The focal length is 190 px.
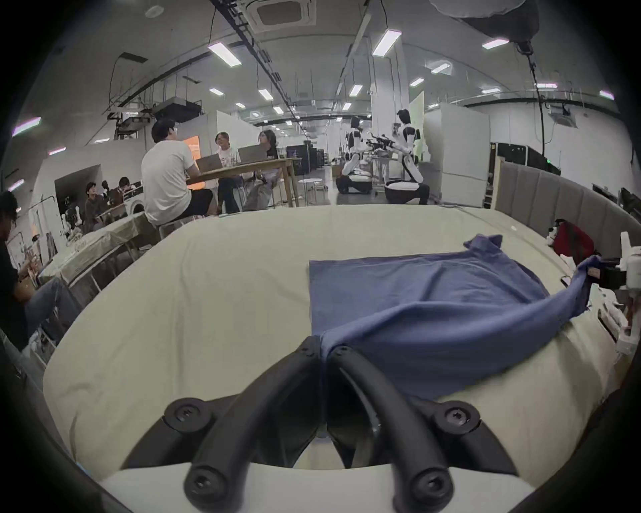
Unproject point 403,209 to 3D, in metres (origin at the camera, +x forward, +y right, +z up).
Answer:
(0.870, 0.408, 0.237)

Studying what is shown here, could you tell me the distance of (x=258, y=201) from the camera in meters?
2.30

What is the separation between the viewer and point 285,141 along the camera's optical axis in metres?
6.81

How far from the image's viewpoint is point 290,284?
38.7cm

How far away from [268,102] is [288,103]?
0.91 meters

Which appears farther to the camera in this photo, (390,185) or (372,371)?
(390,185)

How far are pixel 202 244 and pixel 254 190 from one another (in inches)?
76.66

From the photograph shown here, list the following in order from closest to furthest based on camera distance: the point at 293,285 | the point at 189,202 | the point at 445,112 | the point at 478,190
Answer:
the point at 293,285
the point at 189,202
the point at 445,112
the point at 478,190

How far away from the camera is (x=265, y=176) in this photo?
2.34 metres

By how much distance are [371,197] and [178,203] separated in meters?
2.95

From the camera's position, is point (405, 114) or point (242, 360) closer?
point (242, 360)

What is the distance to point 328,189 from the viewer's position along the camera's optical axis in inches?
159.54

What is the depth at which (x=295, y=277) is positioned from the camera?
0.41m

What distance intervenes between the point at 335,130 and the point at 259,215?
7.63m

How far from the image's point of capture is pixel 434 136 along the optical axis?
8.085 feet

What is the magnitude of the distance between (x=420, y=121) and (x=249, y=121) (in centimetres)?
705.5

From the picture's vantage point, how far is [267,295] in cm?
36.1

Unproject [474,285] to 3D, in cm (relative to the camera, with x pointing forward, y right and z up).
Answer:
(33.0, 33.9, -6.4)

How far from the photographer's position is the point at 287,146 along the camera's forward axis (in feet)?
22.17

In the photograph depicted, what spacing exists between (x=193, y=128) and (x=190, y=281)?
24.653 feet

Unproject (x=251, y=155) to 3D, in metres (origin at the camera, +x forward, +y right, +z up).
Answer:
(1.759, -0.747, 1.084)

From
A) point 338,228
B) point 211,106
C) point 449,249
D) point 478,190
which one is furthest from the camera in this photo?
point 211,106

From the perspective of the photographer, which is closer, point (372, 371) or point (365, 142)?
point (372, 371)
